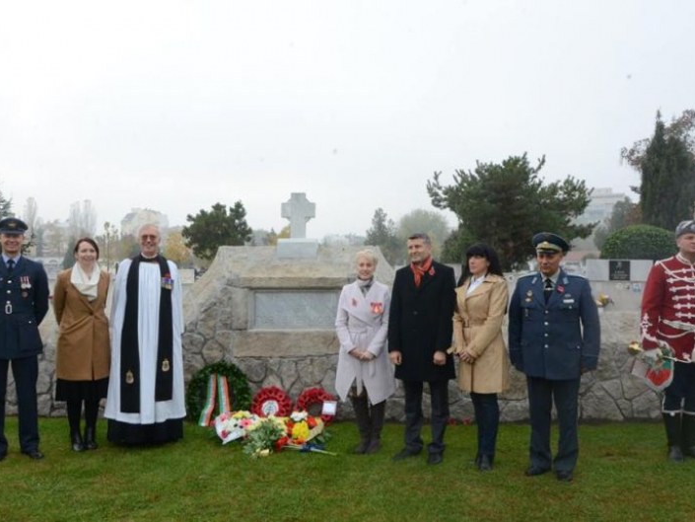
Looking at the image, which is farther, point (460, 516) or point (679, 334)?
point (679, 334)

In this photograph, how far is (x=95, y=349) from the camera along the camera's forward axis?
4.82 m

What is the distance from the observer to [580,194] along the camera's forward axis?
2309 cm

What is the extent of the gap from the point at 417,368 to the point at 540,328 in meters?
0.89

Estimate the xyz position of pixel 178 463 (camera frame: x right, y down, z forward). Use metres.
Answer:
(-1.20, 1.44, 4.48)

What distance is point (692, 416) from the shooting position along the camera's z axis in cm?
450

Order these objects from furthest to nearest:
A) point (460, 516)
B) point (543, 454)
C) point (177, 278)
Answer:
point (177, 278), point (543, 454), point (460, 516)

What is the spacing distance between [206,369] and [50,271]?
21.4 metres

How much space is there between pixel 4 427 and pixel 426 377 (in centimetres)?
341

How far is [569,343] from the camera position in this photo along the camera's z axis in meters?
4.11

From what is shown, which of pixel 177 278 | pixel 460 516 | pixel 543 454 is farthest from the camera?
pixel 177 278

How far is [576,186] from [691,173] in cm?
1170

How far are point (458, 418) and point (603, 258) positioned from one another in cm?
1650

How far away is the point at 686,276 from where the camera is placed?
445 cm

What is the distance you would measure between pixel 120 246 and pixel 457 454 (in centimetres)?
4728

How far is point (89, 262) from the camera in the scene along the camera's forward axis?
189 inches

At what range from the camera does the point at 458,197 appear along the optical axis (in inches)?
913

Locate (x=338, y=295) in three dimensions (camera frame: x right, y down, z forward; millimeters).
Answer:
(-85, 328, 5992)

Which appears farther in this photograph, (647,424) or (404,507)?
(647,424)

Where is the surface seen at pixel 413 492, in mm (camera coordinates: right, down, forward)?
(405, 1422, 3871)

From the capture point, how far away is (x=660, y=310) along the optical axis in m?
4.57

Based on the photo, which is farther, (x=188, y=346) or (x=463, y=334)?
(x=188, y=346)

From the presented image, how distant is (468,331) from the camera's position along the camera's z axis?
4431mm
